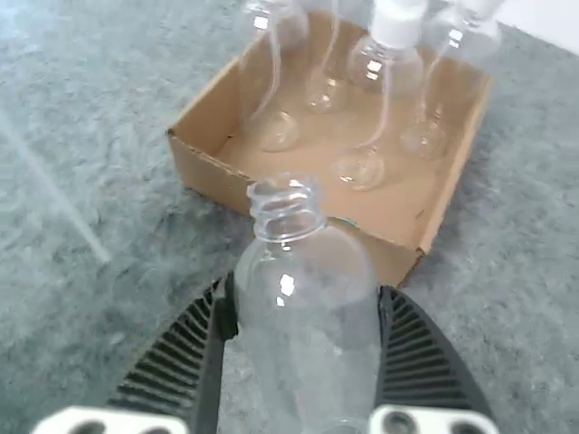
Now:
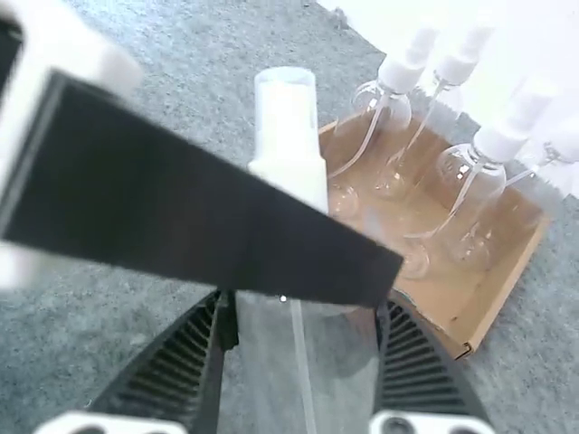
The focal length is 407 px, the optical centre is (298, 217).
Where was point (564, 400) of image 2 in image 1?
[543, 258]
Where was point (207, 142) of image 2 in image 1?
[124, 118]
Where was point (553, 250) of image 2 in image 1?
[511, 105]
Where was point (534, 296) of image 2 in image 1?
[498, 162]
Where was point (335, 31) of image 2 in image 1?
out of view
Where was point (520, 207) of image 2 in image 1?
[459, 75]
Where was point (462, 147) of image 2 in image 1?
[367, 43]
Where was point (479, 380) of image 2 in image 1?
[453, 266]
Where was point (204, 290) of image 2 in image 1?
[165, 271]
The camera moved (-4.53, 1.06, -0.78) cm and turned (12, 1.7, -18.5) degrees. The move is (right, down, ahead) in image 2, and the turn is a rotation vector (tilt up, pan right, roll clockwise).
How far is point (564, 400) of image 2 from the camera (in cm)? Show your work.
Same point in image 1: (543, 258)
Lens distortion: small
Without the rotation = (543, 258) rotated by (-12, -1.7, 18.5) degrees = (501, 424)
Shift in x = 501 - 564 = -63 px
Pixels from centre = 501 - 298 = 203 px
Depth = (focal length * move right - pixels from centre * move ahead) / shift = (407 * (-4.53) - 203 * (-0.78)) / (-63) = (-1843.71 - (-158.34)) / (-63) = -1685.37 / (-63) = 26.8 cm
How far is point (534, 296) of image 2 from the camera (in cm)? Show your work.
Same point in image 1: (498, 162)
Lens distortion: small
Without the rotation = (498, 162) rotated by (-12, -1.7, 18.5) degrees = (479, 310)
Shift in x = 479 - 534 = -55 px
Pixels from centre = 479 - 298 = 181 px
Depth = (focal length * move right - pixels from centre * move ahead) / shift = (407 * (-4.53) - 181 * (-0.78)) / (-55) = (-1843.71 - (-141.18)) / (-55) = -1702.53 / (-55) = 31.0 cm
